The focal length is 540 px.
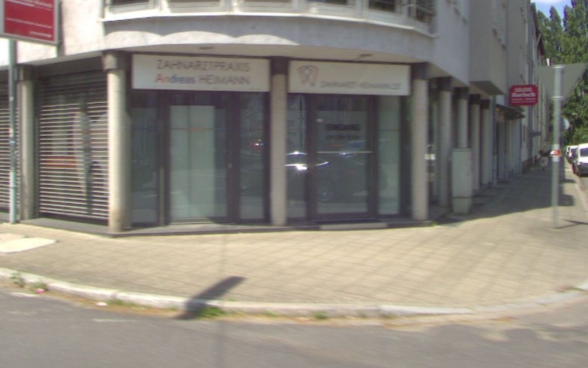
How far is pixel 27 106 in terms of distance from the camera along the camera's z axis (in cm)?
930

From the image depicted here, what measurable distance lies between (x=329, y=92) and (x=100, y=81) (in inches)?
153

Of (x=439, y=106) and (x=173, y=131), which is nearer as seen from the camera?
(x=173, y=131)

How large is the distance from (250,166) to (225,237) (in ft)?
4.57

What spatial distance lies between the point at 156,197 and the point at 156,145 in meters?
0.83

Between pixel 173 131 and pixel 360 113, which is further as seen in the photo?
pixel 360 113

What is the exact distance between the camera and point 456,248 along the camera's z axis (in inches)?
319

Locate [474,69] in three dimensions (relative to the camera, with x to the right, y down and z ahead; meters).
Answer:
(4.44, -2.72, 13.42)

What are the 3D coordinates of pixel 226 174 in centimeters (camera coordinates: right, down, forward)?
(-116, -15, 910)

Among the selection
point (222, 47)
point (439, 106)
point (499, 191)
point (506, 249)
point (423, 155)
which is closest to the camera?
point (222, 47)

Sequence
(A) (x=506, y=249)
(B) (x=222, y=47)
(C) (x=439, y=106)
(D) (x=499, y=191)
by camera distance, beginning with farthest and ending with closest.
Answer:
(D) (x=499, y=191), (C) (x=439, y=106), (A) (x=506, y=249), (B) (x=222, y=47)

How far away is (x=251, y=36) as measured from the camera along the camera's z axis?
7.65 meters

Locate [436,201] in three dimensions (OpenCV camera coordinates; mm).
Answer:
(3203, 356, 12450)

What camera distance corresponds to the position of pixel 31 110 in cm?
932

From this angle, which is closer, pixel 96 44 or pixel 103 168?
pixel 96 44

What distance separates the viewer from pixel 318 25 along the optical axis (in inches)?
310

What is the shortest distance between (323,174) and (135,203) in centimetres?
329

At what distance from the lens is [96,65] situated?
8.55 m

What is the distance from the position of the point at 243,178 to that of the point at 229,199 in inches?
16.4

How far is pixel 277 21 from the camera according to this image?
25.3 feet

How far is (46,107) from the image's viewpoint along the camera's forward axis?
9518 mm

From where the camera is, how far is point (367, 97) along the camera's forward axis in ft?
31.6

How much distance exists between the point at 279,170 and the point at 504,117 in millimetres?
15498
